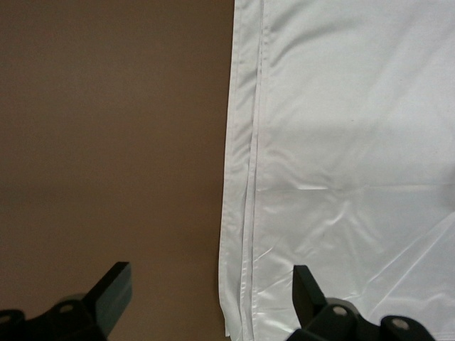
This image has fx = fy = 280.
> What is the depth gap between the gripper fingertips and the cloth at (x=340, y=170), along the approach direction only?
about 32.5 cm
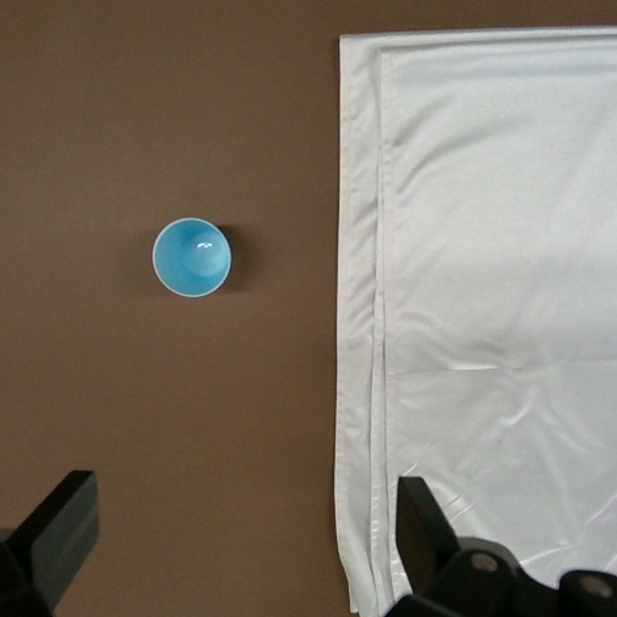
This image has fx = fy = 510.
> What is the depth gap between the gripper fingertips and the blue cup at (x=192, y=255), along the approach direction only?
about 41.8 cm
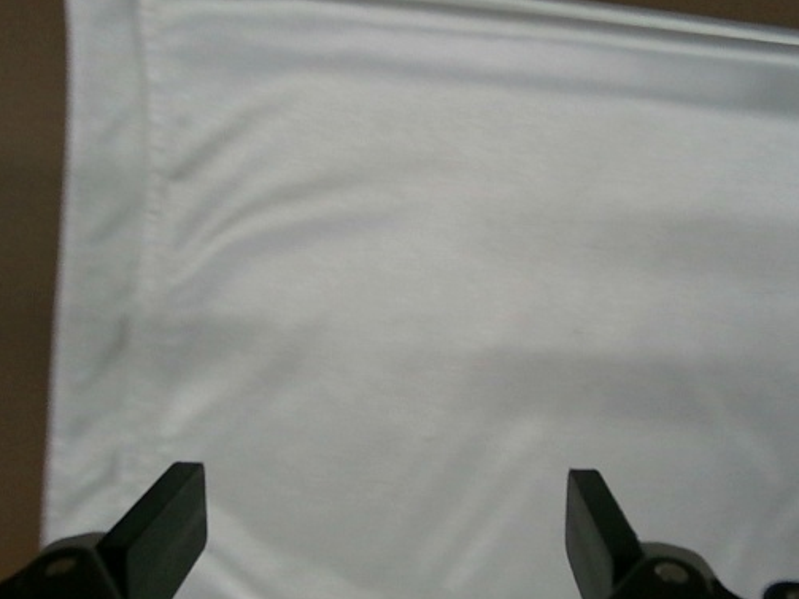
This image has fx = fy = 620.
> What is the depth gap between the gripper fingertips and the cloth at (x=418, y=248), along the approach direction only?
about 17.4 cm
